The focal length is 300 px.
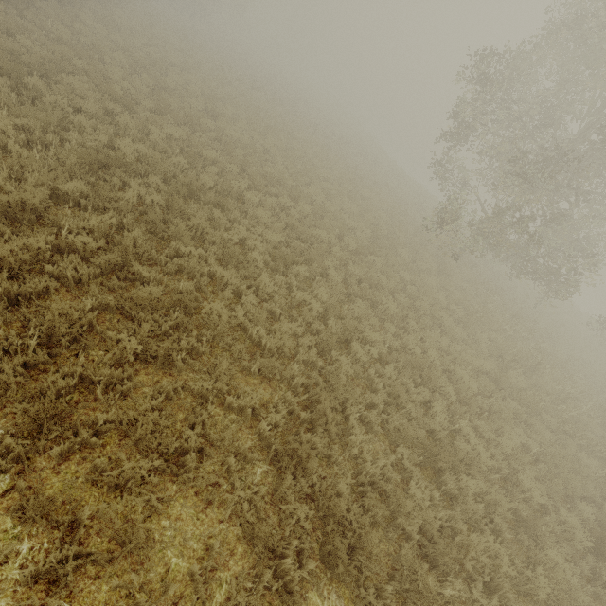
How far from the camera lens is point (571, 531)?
20.6ft

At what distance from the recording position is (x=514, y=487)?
676 centimetres

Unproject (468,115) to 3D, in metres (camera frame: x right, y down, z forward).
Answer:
(8.00, -9.06, 14.67)

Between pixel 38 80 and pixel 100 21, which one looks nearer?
pixel 38 80

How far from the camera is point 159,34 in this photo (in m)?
21.5

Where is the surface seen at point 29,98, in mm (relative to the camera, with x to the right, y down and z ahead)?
(-7213, -5412, 8000)

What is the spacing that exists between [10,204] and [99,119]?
5.25 meters

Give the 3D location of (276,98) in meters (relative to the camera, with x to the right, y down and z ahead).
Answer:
(-2.19, -16.62, 24.56)

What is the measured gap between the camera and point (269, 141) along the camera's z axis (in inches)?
606

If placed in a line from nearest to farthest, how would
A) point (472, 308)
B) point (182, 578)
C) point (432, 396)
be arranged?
1. point (182, 578)
2. point (432, 396)
3. point (472, 308)

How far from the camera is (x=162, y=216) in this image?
7258 mm

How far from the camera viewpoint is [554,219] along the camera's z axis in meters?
13.6

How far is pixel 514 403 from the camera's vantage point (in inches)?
360

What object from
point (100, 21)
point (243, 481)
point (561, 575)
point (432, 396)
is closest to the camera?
point (243, 481)

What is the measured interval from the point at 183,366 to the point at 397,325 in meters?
6.71

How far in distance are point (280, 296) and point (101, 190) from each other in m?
4.62

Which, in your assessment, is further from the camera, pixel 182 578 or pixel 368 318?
pixel 368 318

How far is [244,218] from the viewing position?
376 inches

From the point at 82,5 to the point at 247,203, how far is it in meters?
17.5

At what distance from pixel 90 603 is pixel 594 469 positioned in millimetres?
11742

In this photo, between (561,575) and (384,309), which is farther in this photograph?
(384,309)

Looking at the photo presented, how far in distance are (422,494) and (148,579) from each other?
14.4ft

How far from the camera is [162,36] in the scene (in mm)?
20281
